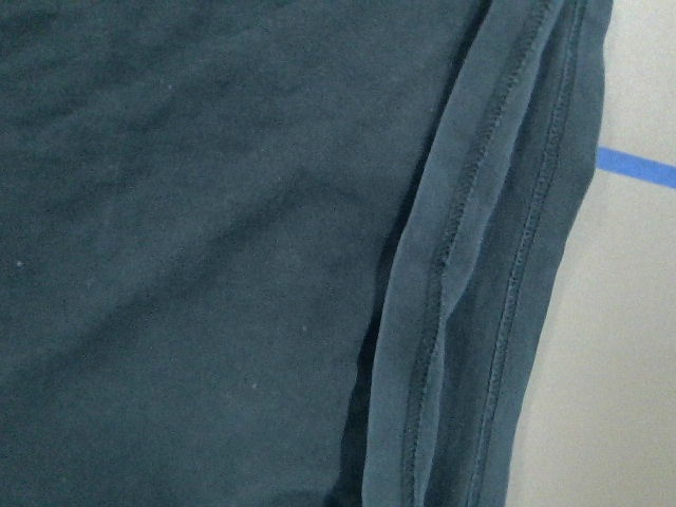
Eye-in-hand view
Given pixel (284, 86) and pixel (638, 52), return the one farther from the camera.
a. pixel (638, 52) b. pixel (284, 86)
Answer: a. pixel (638, 52)
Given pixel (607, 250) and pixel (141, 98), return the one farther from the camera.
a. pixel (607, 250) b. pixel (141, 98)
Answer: a. pixel (607, 250)
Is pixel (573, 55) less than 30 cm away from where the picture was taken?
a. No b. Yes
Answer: b. Yes
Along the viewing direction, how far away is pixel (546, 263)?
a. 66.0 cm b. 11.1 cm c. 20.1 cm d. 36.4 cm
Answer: c. 20.1 cm
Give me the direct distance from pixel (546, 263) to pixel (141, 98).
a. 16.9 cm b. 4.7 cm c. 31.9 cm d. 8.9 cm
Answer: a. 16.9 cm
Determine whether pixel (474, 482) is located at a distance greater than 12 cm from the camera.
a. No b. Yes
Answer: b. Yes
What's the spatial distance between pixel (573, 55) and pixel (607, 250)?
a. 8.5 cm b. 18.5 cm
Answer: a. 8.5 cm
